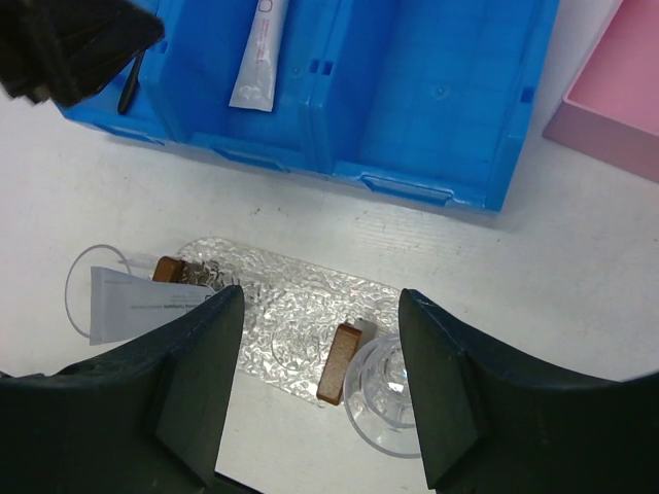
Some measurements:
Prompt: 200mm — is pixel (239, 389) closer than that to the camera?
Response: nope

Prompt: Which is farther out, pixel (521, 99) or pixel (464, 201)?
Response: pixel (464, 201)

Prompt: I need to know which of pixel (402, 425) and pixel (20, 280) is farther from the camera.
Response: pixel (20, 280)

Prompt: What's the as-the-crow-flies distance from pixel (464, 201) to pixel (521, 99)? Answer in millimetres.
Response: 84

